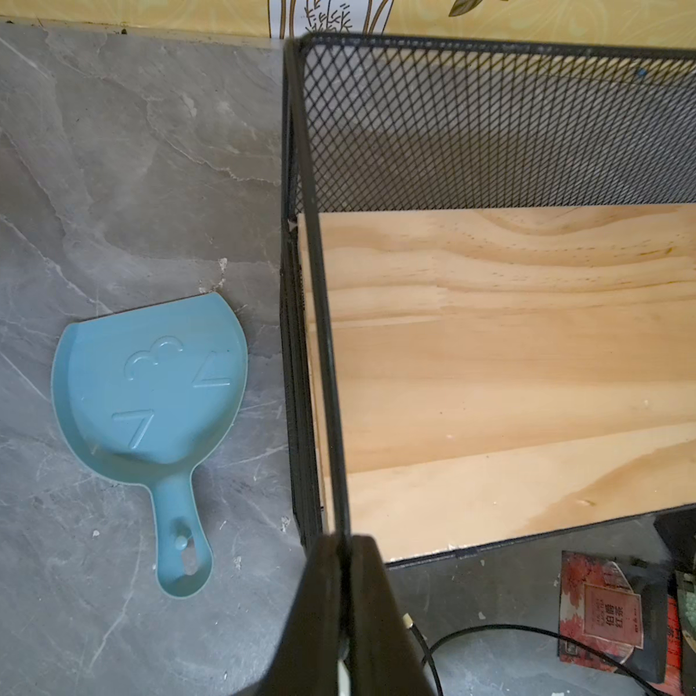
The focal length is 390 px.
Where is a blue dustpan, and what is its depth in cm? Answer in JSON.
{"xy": [147, 368], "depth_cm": 31.3}
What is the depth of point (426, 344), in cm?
18.0
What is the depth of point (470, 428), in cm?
17.6
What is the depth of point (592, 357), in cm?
19.5
